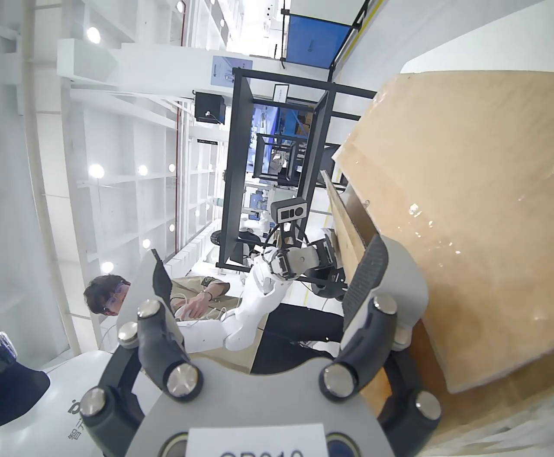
the spot at pixel (318, 424) depth value: 2.0 inches.
the spot at pixel (402, 418) z distance from camera: 2.2 inches.
the spot at pixel (248, 104) depth: 35.7 inches.
